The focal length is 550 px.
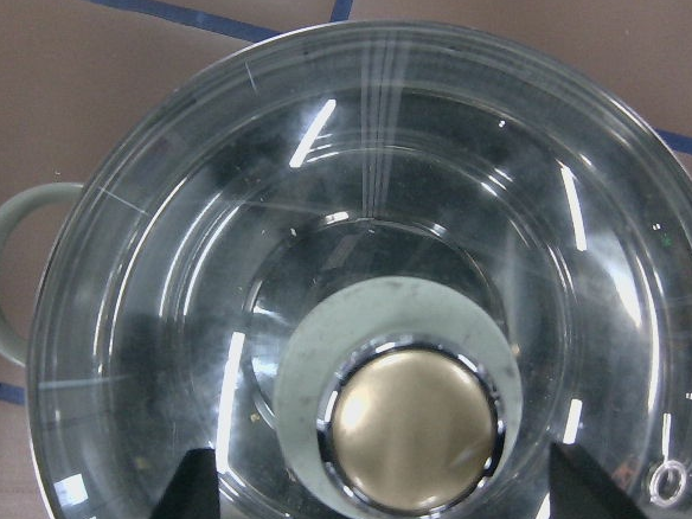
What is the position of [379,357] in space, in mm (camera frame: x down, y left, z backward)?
(23, -8, -128)

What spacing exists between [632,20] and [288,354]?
300mm

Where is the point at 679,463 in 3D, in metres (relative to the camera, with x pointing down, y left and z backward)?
(0.072, -0.117, -0.192)

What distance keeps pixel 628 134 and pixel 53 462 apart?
223 mm

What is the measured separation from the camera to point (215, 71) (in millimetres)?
181

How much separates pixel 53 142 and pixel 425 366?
27.9 cm

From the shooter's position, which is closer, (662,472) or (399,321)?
(399,321)

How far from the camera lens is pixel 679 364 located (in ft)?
0.651

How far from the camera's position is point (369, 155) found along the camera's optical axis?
234 millimetres

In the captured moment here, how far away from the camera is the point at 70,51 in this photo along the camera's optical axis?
1.028ft

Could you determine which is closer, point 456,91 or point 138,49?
point 456,91

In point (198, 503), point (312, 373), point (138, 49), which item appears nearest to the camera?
point (198, 503)

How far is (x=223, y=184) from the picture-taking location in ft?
0.714

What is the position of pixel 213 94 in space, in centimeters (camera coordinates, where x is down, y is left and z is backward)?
(-5.7, 4.5, -18.7)

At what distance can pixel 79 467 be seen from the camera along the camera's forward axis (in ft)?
0.620

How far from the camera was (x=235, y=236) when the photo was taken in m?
0.247

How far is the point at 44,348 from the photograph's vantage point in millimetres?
185

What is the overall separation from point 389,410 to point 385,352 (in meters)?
0.013

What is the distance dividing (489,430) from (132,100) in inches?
10.89

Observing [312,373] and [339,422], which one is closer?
[339,422]

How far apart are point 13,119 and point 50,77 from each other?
0.105 feet

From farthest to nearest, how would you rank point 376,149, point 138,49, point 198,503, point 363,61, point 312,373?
point 138,49, point 376,149, point 363,61, point 312,373, point 198,503

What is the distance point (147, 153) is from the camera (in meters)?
0.189
